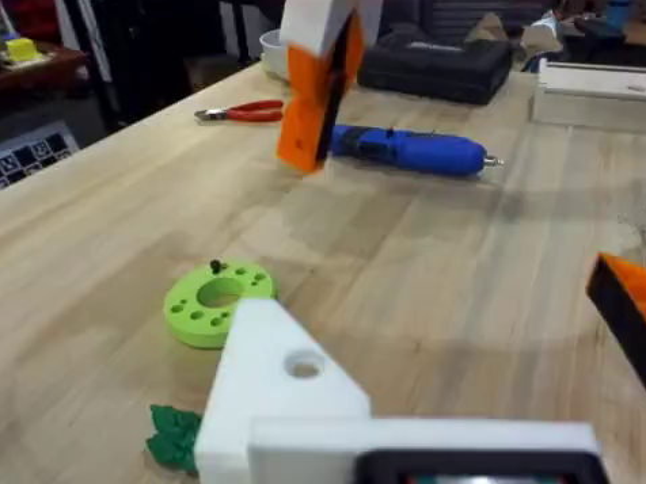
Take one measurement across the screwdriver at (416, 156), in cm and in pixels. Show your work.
Real size ≈ 4.3 cm
Edges: (415, 169), (419, 133)
Size in the image = √((419 − 415)² + (169 − 133)²) = 36 px
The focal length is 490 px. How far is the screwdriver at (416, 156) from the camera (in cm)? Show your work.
Depth = focal length × real size ÷ size in the image = 490 × 4.3 ÷ 36 = 58.5 cm
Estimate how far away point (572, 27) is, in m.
1.515
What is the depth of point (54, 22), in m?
3.449
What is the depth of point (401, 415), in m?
0.331
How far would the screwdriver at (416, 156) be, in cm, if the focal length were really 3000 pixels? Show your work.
Depth = focal length × real size ÷ size in the image = 3000 × 4.3 ÷ 36 = 358.3 cm
